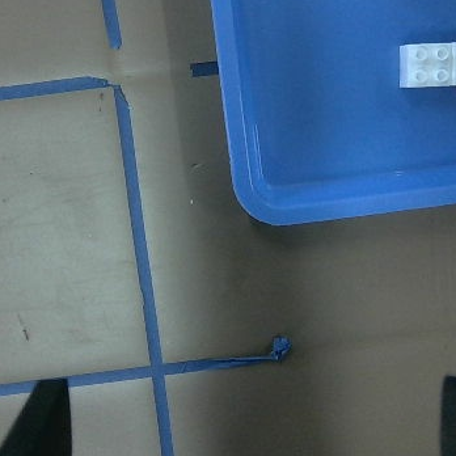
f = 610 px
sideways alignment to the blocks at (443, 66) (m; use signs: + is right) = 0.158
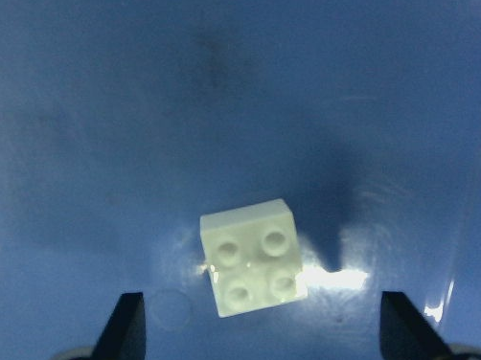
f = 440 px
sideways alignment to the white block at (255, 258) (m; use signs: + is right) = -0.004
